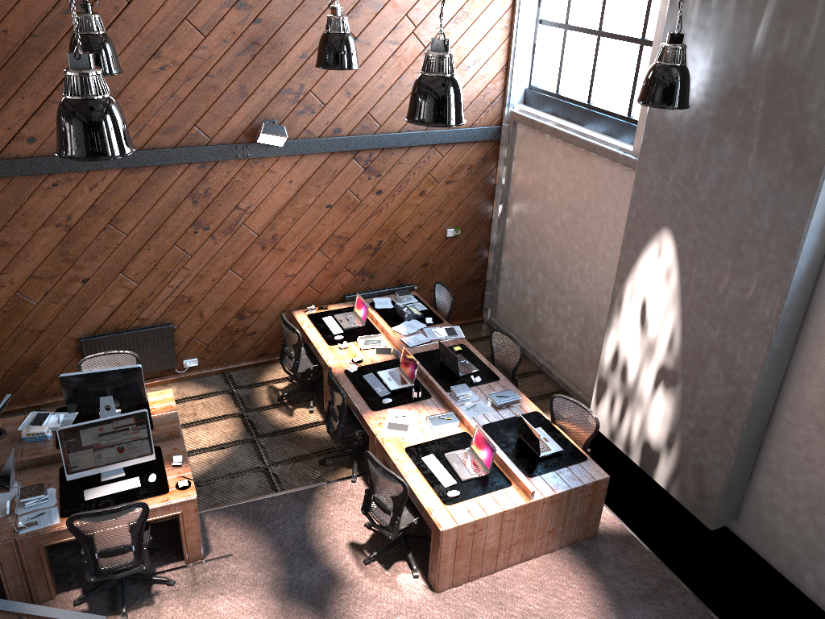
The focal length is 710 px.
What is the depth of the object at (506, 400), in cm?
752.3
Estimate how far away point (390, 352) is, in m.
8.161
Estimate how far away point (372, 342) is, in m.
8.387
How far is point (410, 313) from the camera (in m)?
9.015
